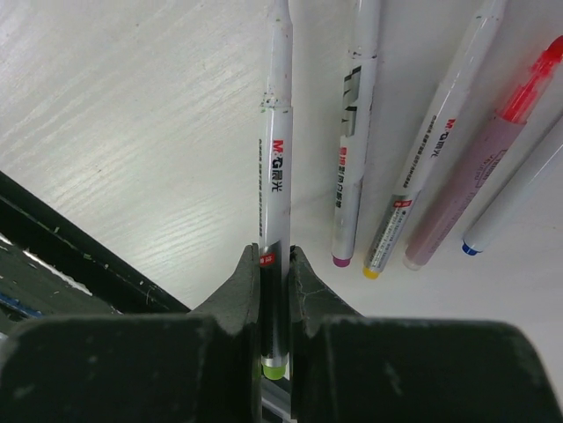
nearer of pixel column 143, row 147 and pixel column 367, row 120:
pixel column 367, row 120
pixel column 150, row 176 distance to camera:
15 cm
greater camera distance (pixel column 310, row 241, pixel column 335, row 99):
pixel column 310, row 241
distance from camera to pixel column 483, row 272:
18 cm
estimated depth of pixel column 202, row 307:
8 cm
